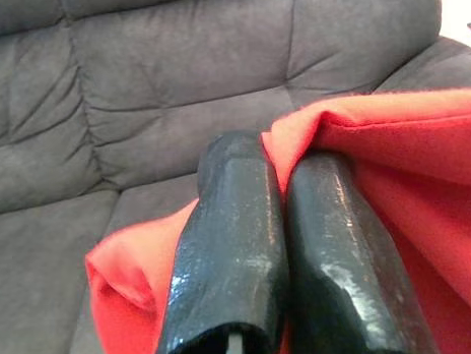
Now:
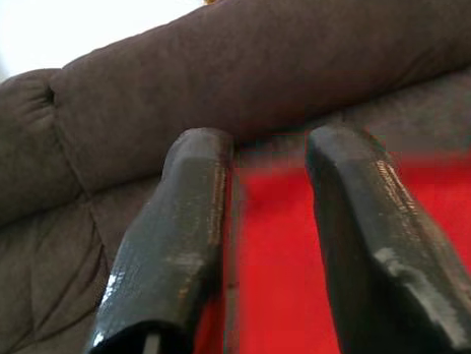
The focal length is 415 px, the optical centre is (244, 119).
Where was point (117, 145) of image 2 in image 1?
out of view
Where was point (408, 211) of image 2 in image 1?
on the gripper
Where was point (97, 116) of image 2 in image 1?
out of view
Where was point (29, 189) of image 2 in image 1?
[16, 4]
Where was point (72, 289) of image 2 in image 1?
[48, 99]
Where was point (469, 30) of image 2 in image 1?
out of view
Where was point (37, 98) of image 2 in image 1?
out of view
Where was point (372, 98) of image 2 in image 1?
out of view
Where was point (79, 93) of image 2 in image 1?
out of view
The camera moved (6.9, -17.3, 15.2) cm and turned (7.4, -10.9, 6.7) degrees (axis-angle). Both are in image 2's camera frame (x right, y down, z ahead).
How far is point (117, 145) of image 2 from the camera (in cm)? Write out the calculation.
In image 1: out of view, so can't triangulate
Depth by eye ≈ 60.6 cm
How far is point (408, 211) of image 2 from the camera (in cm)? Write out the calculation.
In image 1: it moves with the camera, so can't triangulate
Depth by eye ≈ 6.2 cm
